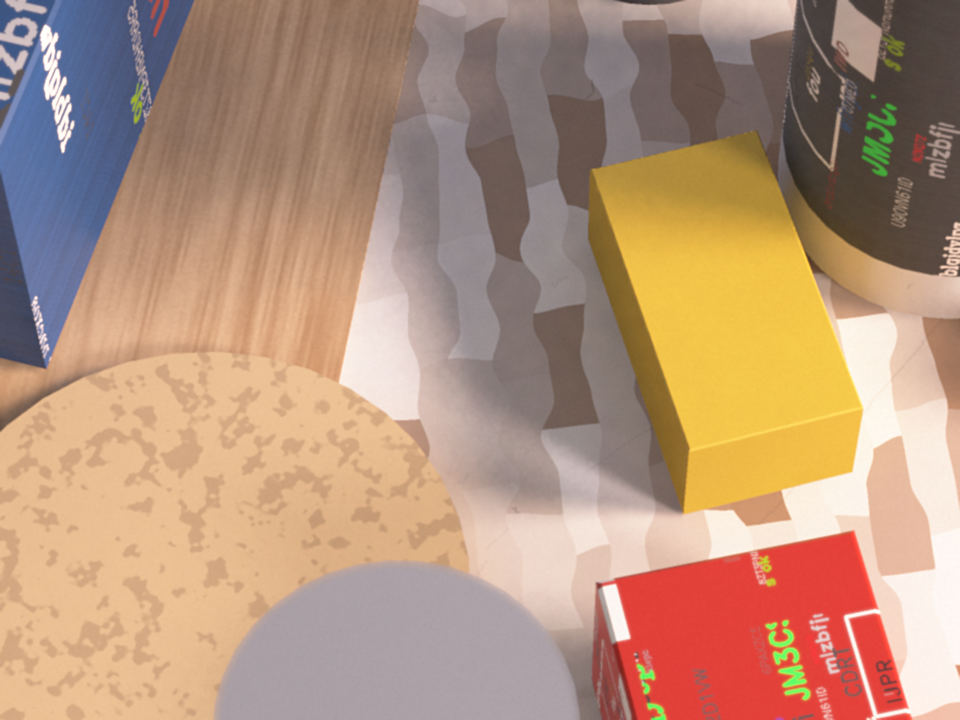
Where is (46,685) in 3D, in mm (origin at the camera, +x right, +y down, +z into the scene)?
(-76, 57, 615)

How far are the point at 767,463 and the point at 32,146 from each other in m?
0.142

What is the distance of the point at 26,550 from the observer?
24.74 inches

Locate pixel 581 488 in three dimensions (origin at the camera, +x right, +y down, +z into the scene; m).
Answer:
(0.019, 0.023, 0.639)

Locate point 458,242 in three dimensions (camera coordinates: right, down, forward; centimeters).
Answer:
(-0.4, -2.2, 66.6)

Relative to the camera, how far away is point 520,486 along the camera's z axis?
63.9 cm

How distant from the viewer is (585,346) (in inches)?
25.76

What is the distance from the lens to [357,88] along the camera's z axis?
684 mm

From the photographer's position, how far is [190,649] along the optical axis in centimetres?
61.8

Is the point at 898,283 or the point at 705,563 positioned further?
the point at 898,283

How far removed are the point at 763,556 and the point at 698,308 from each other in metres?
0.061

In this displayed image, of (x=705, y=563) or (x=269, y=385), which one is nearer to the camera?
(x=705, y=563)

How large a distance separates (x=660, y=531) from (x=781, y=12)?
119mm

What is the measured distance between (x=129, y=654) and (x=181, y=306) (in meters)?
0.075

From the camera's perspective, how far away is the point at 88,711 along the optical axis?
0.612m

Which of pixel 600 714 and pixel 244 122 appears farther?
pixel 244 122

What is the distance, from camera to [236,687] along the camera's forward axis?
0.289 m

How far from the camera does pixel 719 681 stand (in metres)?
0.576

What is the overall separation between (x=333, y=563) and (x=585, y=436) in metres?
0.054

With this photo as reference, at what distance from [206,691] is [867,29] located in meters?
0.162

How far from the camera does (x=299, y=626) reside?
291 millimetres
